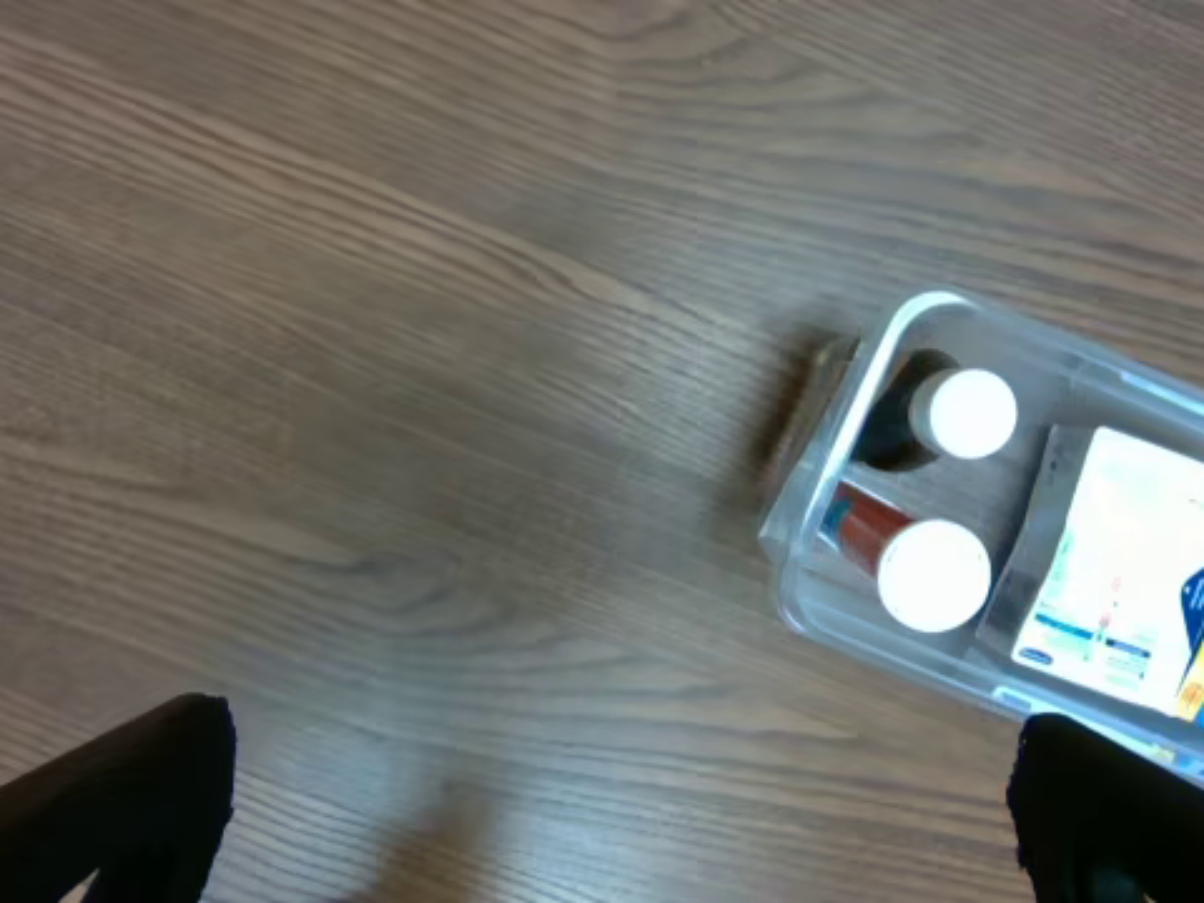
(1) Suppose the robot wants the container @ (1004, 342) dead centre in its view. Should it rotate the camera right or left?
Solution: right
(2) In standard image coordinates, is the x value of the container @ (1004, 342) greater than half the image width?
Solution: yes
